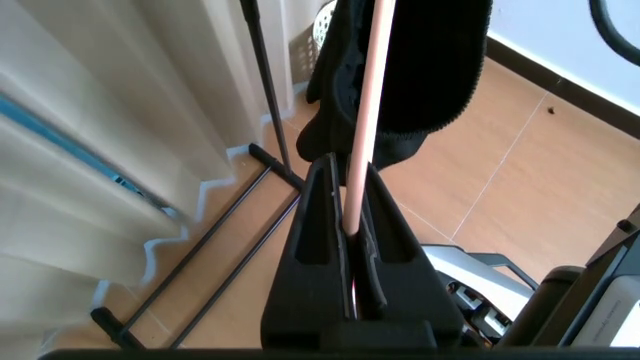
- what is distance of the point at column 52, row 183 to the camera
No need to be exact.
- 67 cm
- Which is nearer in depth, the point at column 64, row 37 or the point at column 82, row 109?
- The point at column 64, row 37
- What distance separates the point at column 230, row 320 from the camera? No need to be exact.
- 107 cm
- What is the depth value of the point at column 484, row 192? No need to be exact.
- 122 cm
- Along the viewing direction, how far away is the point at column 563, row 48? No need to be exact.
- 128 cm
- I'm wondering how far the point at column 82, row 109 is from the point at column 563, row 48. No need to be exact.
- 162 cm
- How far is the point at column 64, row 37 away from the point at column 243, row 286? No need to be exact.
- 85 cm
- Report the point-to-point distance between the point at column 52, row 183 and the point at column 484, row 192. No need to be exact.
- 130 cm
